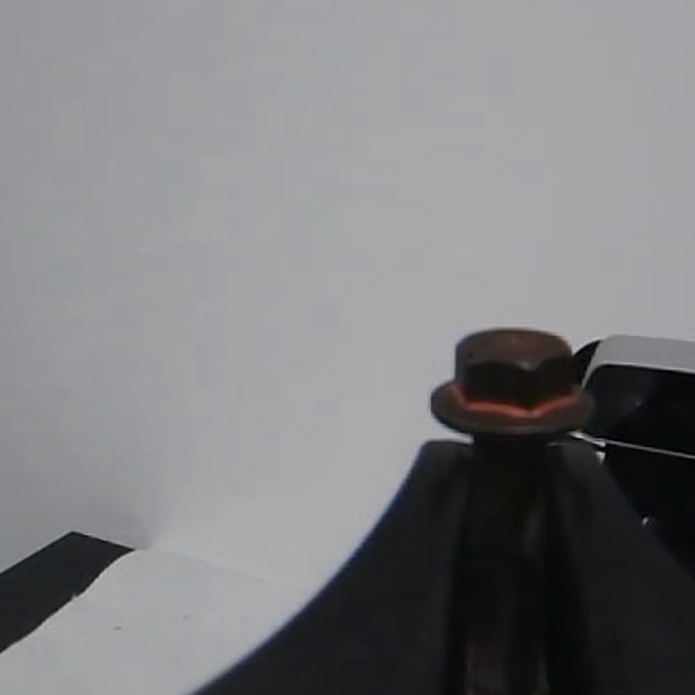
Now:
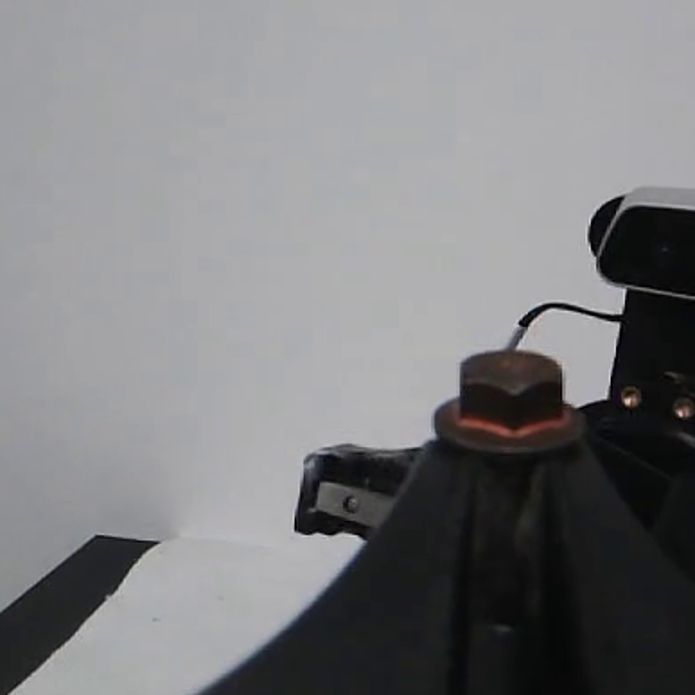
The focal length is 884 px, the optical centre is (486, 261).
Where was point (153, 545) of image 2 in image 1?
[128, 551]
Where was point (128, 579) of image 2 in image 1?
[97, 582]
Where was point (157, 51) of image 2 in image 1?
[225, 71]
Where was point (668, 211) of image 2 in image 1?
moved
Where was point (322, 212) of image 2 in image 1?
[355, 250]
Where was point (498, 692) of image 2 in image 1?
moved
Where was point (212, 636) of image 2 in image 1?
[172, 655]
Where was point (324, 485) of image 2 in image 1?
moved
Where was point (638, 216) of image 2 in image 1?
moved
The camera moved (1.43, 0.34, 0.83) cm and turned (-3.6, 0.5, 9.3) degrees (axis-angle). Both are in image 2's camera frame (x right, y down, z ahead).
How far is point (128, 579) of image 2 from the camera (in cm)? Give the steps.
Same point in image 1: (97, 582)
Lens distortion: small
With the camera's turn undone = (97, 582) rotated by (3.6, -0.5, -9.3) degrees = (148, 579)
Parallax in x = 148 - 128 = 20 px
Pixels from centre = 148 - 486 = -338 px
Depth = (focal length * move right - pixels from centre * move ahead) / parallax = (884 * 1.43 - (-338) * 0.83) / 20 = (1264.12 - (-280.54)) / 20 = 1544.66 / 20 = 77.2 cm
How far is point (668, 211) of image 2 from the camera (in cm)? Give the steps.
Same point in image 1: it moved, so can't triangulate
Depth by eye ~ 22.2 cm
